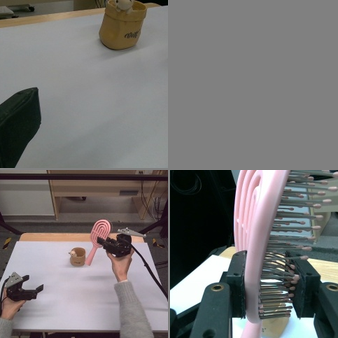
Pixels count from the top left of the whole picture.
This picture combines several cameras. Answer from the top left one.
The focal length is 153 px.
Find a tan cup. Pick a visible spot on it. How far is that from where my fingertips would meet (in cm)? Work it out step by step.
Where the fingertips would meet: pixel (108, 94), depth ≈ 11.4 cm
Tan cup: pixel (123, 28), depth ≈ 27.6 cm
Forward = object depth - fingertip depth = 27.6 - 11.4 = 16.2 cm
Right of the fingertips ≈ 4.2 cm
Down from the fingertips ≈ -10.9 cm
Total distance = sqrt(forward^2 + right^2 + down^2) = sqrt(16.2^2 + 4.2^2 + (-10.9)^2) = 20.0 cm
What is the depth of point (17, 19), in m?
0.410
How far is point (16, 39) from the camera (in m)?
0.299
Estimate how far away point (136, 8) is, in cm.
30.7
